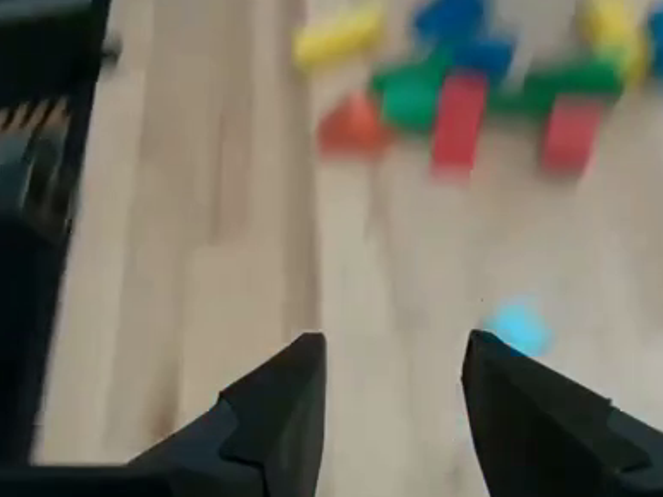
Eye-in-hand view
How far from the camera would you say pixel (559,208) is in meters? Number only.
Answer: 0.354
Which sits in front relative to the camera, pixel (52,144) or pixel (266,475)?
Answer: pixel (266,475)
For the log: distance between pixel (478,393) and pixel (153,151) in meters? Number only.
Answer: 0.391
